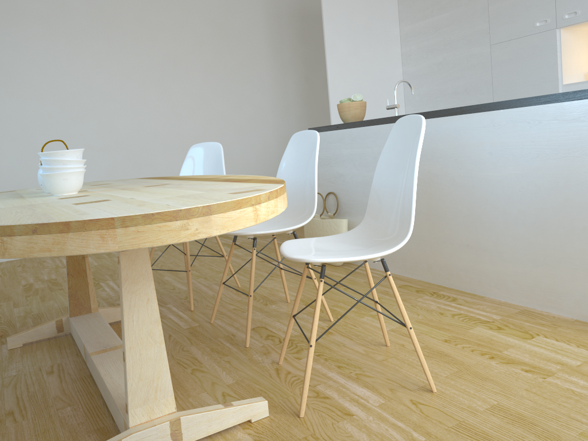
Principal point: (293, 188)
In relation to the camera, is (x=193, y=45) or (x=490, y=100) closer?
(x=490, y=100)

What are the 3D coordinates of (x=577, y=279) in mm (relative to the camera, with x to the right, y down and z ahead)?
(1179, 381, 2115)

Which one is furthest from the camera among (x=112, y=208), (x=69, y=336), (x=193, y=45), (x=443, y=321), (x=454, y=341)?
(x=193, y=45)

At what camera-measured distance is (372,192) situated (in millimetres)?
1955

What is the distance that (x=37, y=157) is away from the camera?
4.83 metres

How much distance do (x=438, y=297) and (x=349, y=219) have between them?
3.23 ft

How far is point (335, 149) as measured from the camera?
3478 millimetres

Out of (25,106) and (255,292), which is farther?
(25,106)

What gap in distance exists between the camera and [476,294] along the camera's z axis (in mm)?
2573

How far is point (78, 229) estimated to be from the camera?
95cm

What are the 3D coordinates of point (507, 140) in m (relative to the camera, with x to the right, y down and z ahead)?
(0.98, -0.22, 2.32)

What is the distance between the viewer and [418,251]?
290 cm

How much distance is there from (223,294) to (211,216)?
2056 millimetres

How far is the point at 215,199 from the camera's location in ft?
3.63

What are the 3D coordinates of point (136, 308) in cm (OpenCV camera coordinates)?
(-43, 33, 140)

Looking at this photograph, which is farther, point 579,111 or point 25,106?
point 25,106

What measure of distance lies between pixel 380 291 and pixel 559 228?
980 mm

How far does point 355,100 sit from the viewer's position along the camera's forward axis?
11.3 feet

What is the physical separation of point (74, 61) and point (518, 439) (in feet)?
16.2

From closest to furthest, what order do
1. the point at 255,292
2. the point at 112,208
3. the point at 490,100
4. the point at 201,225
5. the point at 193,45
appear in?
the point at 201,225 < the point at 112,208 < the point at 255,292 < the point at 490,100 < the point at 193,45

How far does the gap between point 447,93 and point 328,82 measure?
115cm

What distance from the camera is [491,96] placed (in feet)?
14.6

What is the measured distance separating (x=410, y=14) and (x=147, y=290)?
4.57 meters
